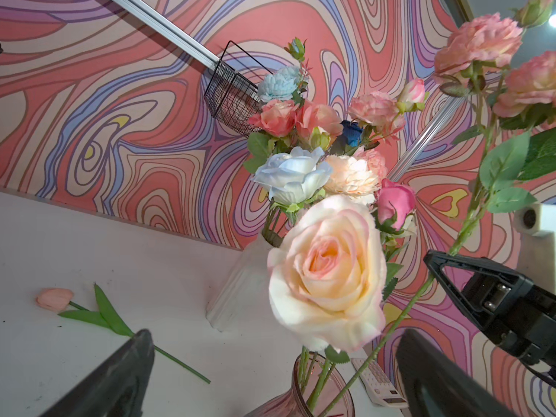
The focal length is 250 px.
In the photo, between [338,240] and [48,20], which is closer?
[338,240]

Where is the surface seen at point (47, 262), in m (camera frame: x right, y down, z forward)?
(-0.438, 0.095, 0.471)

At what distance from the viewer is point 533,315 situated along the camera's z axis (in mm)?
238

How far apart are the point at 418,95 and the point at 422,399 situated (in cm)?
28.6

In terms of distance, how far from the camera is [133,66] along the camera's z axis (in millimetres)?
539

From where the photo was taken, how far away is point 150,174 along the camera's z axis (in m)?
0.672

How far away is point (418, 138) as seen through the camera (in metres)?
0.957

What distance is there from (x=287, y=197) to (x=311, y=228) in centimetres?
10.3

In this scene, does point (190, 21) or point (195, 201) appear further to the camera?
point (195, 201)

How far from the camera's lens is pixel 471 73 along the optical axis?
234mm

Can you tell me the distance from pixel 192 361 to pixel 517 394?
76.0 cm

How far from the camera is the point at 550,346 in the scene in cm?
23.2

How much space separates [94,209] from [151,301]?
305 millimetres

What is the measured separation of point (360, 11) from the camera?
2.188 feet

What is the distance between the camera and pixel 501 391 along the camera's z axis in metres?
0.631

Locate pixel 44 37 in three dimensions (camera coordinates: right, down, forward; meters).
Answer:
(-0.445, -0.304, 0.464)

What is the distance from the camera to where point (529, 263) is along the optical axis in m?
0.274

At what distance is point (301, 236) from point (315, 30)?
676mm

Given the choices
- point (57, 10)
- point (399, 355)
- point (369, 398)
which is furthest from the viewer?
point (369, 398)

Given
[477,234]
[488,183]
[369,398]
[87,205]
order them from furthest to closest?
[477,234] > [369,398] > [87,205] > [488,183]

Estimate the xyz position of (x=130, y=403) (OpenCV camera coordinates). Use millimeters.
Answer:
(-50, 62, 85)

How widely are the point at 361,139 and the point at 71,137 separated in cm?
62.8

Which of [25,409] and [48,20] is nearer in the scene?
[25,409]
